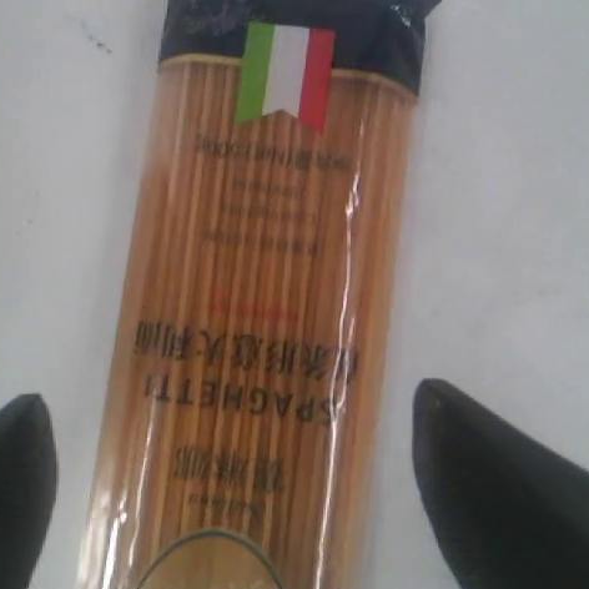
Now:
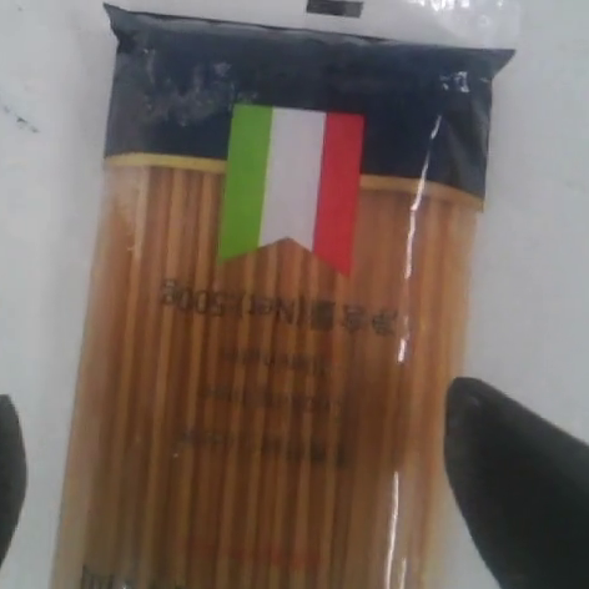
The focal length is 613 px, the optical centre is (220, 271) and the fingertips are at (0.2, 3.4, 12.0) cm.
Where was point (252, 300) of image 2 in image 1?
[256, 149]
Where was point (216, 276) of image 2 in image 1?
[233, 133]
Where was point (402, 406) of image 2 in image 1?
[355, 217]
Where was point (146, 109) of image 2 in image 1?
[190, 24]
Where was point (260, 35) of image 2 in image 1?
out of view
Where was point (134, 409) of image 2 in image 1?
[176, 218]
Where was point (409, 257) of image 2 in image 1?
[363, 123]
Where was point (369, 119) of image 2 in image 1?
[339, 32]
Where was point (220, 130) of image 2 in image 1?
[239, 38]
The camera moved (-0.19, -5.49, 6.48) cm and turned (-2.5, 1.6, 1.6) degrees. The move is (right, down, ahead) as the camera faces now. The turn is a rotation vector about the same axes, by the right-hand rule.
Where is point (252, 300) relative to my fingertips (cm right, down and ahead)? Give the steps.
In image 1: (256, 149)
Lens distortion: small
Corrected for the turn = (256, 149) rotated by (2.5, -1.6, -1.6) degrees = (235, 120)
Disparity in y = 120 - 300 = -180 px
Pixels from centre = 120 - 271 = -151 px
Depth = (focal length * move down - pixels from centre * move ahead) / disparity = (613 * (-5.49) - (-151) * 6.48) / (-180) = (-3365.37 - (-978.48)) / (-180) = -2386.89 / (-180) = 13.3 cm
Right of the camera = (x - centre x) * depth / focal length = (252 - 220) * 13.3 / 613 = 0.7 cm
Down from the camera = (y - centre y) * depth / focal length = (300 - 271) * 13.3 / 613 = 0.6 cm
From the fingertips = (right, down, depth) - fingertips = (0.7, 0.6, 13.3) - (0.2, 3.4, 12.0) = (0.5, -2.8, 1.3) cm
Between the fingers? no
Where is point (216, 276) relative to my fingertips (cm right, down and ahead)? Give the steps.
In image 1: (233, 133)
Lens distortion: small
Corrected for the turn = (233, 133) rotated by (2.5, -1.6, -1.6) degrees = (212, 105)
Disparity in y = 105 - 276 = -171 px
Pixels from centre = 105 - 271 = -166 px
Depth = (focal length * move down - pixels from centre * move ahead) / disparity = (613 * (-5.49) - (-166) * 6.48) / (-171) = (-3365.37 - (-1075.68)) / (-171) = -2289.69 / (-171) = 13.4 cm
Right of the camera = (x - centre x) * depth / focal length = (216 - 220) * 13.4 / 613 = -0.1 cm
Down from the camera = (y - centre y) * depth / focal length = (276 - 271) * 13.4 / 613 = 0.1 cm
From the fingertips = (right, down, depth) - fingertips = (-0.1, 0.1, 13.4) - (0.2, 3.4, 12.0) = (-0.3, -3.3, 1.4) cm
Between the fingers? no
